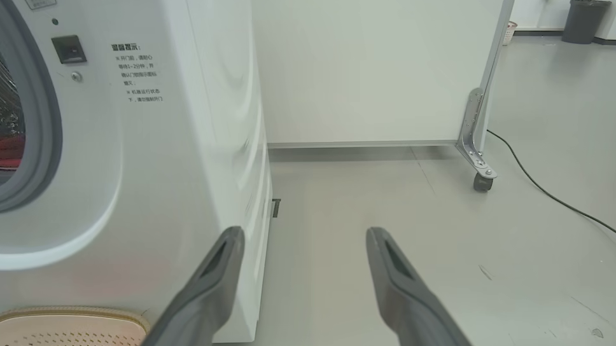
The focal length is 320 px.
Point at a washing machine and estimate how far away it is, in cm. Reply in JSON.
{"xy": [76, 145], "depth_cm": 29.6}
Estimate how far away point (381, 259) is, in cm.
9.3
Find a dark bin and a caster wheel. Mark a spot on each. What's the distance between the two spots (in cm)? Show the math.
Dark bin: at (588, 9), depth ≈ 209.2 cm
Caster wheel: at (483, 183), depth ≈ 82.3 cm
Offset in the image plane ≈ 207.3 cm
Depth offset = 209.2 - 82.3 = 126.9 cm
Straight-line distance = √(offset in the image plane² + depth offset²) = √(207.3² + 126.9²) = 243.1 cm
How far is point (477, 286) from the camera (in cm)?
59.7
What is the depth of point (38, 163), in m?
0.305
